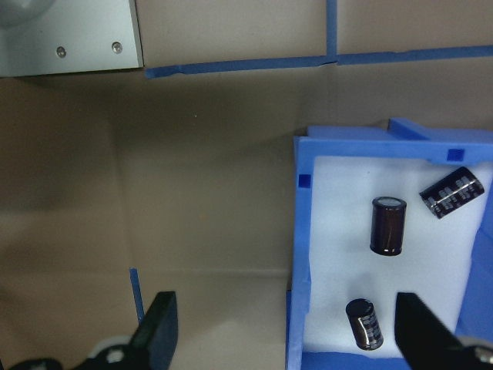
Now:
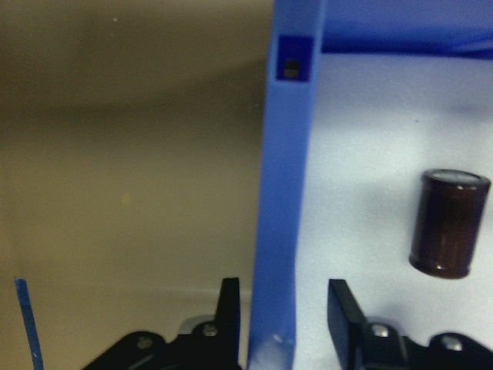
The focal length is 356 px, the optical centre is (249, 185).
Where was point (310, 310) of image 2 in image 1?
[316, 278]
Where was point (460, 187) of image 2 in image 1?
[390, 209]
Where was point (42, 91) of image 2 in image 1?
[150, 156]
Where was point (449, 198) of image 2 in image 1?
[385, 214]
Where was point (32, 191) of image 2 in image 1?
[143, 215]
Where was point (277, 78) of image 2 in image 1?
[299, 186]
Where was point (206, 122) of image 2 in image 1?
[249, 171]
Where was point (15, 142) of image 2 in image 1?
[132, 186]
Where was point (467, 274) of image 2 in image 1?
[400, 252]
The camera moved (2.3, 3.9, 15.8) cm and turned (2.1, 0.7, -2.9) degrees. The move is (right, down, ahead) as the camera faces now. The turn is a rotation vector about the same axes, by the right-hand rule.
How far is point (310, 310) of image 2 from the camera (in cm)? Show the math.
Match in image 1: (316, 278)
Lens distortion: small
Corrected for the turn = (316, 278) rotated by (-2.1, -0.7, 2.9) degrees = (307, 295)
Shift in y = 295 - 310 = -15 px
Pixels from centre = 295 - 185 = 110 px
Depth = (focal length · move down - pixels from centre · move ahead) / shift = (356 · 3.9 - 110 · 15.8) / (-15) = (1388.4 - 1738) / (-15) = -349.6 / (-15) = 23.3 cm
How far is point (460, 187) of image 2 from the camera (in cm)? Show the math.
Match in image 1: (390, 209)
Lens distortion: small
Corrected for the turn = (390, 209) rotated by (-2.1, -0.7, 2.9) degrees = (384, 229)
Shift in x = 384 - 460 = -76 px
Pixels from centre = 384 - 249 = 135 px
Depth = (focal length · move right - pixels from centre · move ahead) / shift = (356 · 2.3 - 135 · 15.8) / (-76) = (818.8 - 2133) / (-76) = -1314.2 / (-76) = 17.3 cm
